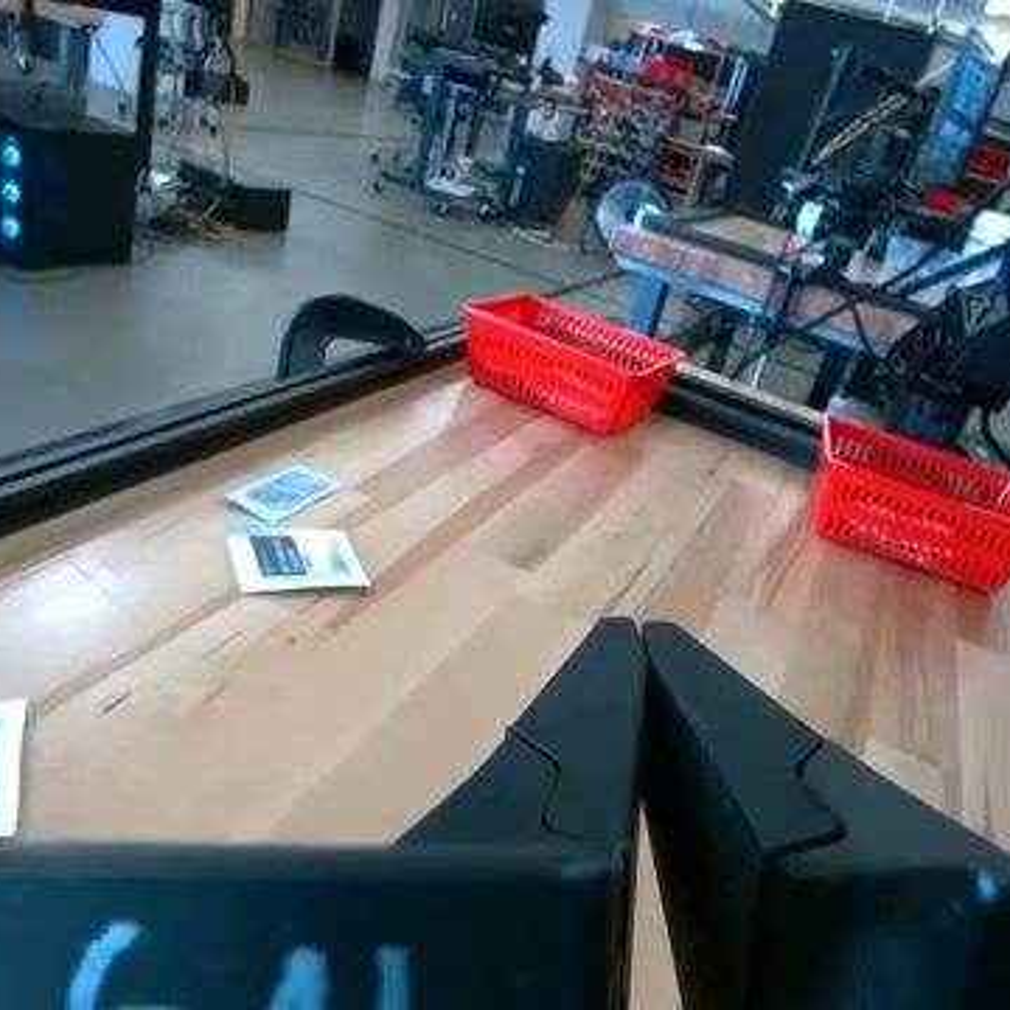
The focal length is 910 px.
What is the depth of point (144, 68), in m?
3.106
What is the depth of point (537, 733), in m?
0.074
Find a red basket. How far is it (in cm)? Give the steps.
Location: (551, 354)
Opposite edges: (466, 323), (654, 398)
Size in pixels = √((654 − 466)² + (398 − 323)²) = 202 px
Real size ≈ 15.1 cm
Distance from the camera = focal length × real size / size in pixels = 910 × 15.1 / 202 = 68.0 cm
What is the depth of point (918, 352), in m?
0.689
